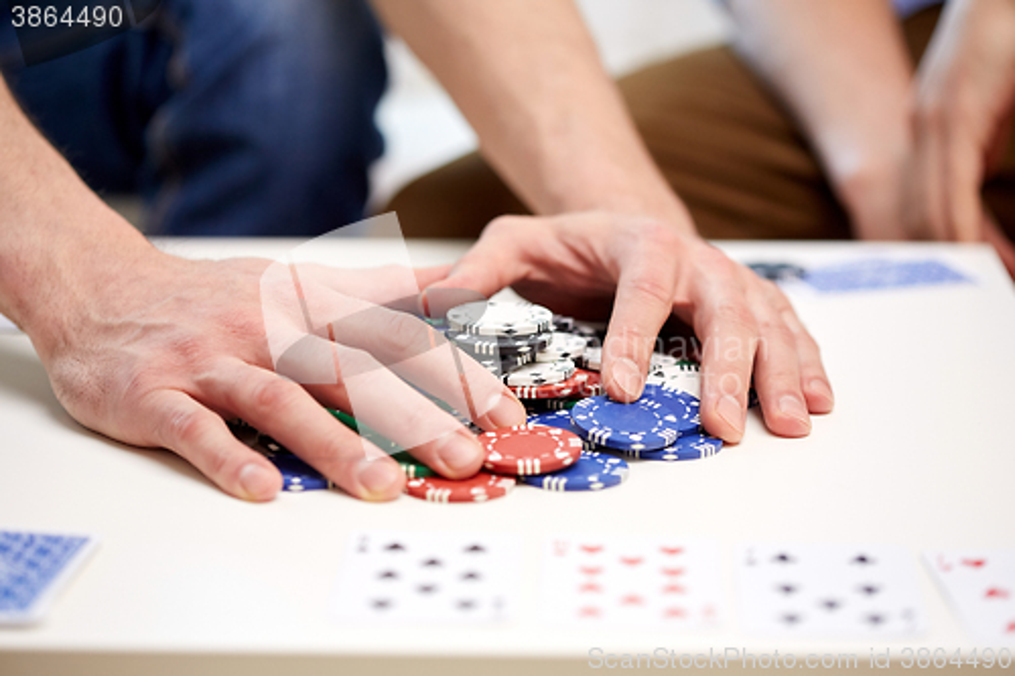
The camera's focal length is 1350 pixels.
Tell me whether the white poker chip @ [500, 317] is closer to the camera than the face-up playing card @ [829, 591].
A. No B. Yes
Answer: A
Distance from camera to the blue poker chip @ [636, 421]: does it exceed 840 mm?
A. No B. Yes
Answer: A
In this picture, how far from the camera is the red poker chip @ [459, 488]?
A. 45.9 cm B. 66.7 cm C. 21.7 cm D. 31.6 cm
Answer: A
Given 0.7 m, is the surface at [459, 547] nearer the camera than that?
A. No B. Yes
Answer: B
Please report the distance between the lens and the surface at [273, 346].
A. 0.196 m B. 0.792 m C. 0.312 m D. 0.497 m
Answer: D
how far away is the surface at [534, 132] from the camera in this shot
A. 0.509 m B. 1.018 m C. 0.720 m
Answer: C
